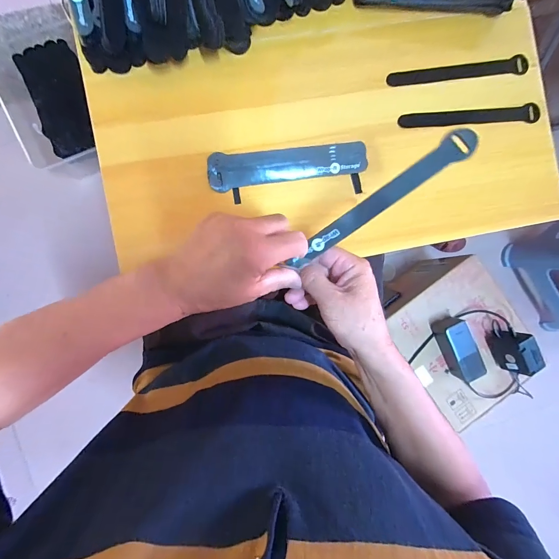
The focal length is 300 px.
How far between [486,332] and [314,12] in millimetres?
696

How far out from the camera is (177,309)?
0.839 feet

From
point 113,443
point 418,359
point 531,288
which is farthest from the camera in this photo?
point 531,288

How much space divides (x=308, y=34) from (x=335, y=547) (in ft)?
1.72

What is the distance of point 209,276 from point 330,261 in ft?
0.42

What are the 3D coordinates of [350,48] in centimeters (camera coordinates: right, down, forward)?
(9.4, -30.4, 39.8)

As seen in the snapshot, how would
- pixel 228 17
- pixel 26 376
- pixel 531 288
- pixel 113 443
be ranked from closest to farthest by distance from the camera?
pixel 26 376 < pixel 113 443 < pixel 228 17 < pixel 531 288

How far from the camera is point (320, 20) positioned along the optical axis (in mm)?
394

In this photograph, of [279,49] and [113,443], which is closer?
[113,443]

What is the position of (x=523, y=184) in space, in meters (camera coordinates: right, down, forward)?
(0.334, -0.131, 0.414)

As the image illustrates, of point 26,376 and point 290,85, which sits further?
point 290,85

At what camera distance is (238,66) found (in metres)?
0.39

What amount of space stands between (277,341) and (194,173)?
0.25 meters

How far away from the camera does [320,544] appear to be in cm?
18.1

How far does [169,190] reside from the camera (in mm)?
370

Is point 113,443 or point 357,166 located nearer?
point 113,443

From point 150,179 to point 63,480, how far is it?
0.31m

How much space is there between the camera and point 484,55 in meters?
0.41

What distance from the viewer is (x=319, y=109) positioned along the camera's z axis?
39.7 cm

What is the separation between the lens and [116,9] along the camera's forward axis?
311 millimetres

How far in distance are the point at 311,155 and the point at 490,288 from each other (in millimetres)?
568

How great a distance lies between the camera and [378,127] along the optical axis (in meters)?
0.39

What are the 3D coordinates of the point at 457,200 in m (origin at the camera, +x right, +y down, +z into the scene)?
(0.244, -0.108, 0.415)
